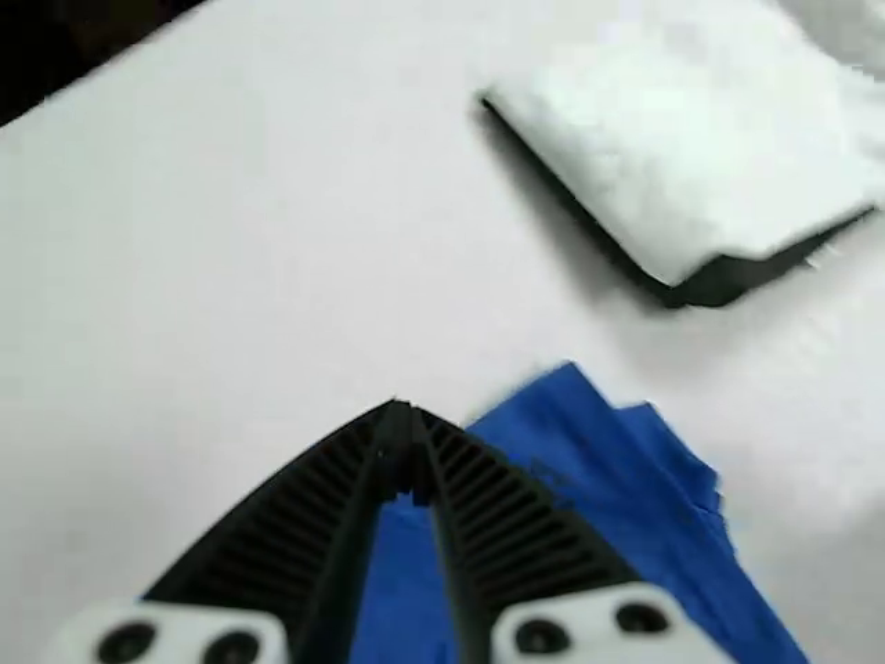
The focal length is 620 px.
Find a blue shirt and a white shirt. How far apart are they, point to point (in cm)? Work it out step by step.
Blue shirt: at (624, 513), depth ≈ 27.1 cm
White shirt: at (692, 125), depth ≈ 27.1 cm
Difference across the image ≈ 17.0 cm
Depth difference = 27.1 − 27.1 = 0.0 cm
Distance = √(difference across the image² + depth difference²) = √(17.0² + 0.0²) = 17.0 cm
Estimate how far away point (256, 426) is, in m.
0.29
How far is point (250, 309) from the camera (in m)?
0.30
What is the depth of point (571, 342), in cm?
29.4
